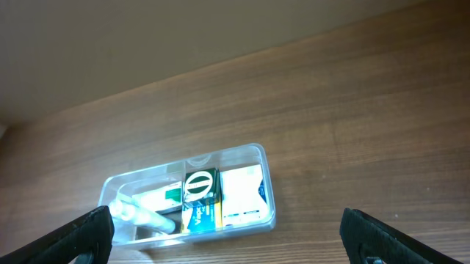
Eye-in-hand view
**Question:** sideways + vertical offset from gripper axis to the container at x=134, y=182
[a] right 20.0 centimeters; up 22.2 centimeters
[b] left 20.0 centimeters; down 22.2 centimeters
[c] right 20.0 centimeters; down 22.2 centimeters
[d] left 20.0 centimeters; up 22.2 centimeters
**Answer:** [b] left 20.0 centimeters; down 22.2 centimeters

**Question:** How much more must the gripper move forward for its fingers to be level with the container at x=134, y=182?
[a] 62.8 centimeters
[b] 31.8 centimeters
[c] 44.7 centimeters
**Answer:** [b] 31.8 centimeters

